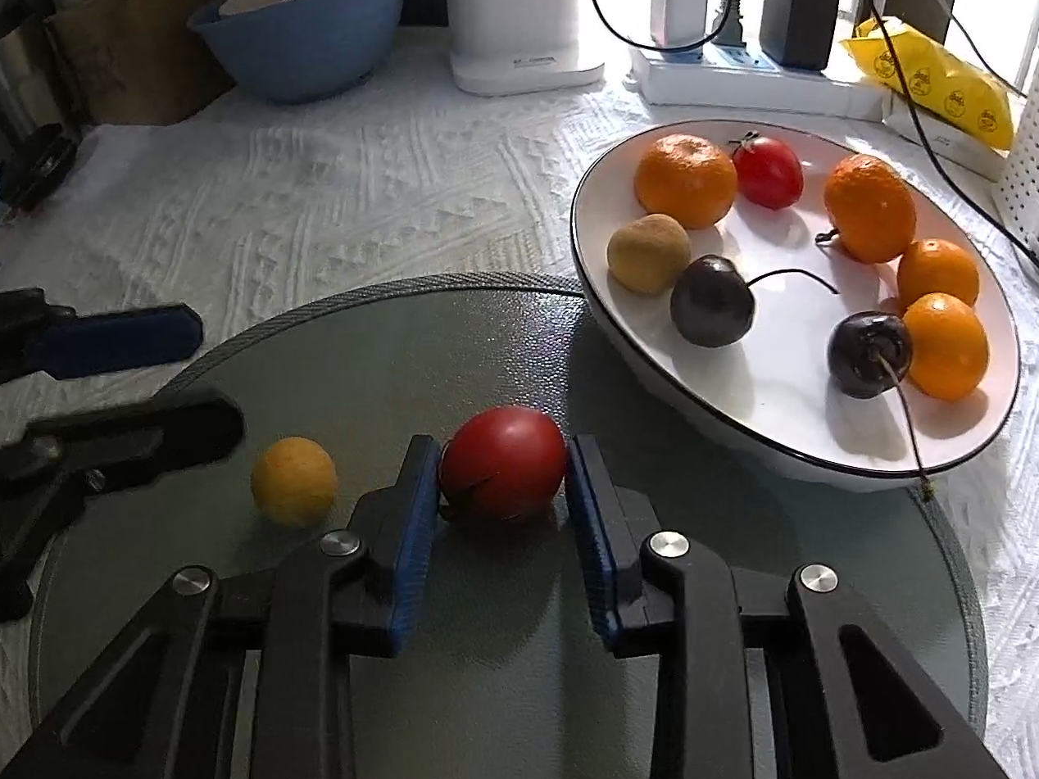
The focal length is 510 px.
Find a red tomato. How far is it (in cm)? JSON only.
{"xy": [502, 477], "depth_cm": 10.8}
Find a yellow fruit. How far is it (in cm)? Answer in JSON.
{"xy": [293, 479], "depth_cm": 11.7}
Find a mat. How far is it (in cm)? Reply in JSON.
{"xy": [476, 666], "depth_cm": 10.1}
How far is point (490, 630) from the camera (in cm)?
10.7
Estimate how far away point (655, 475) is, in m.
0.131
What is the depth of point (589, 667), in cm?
9.9
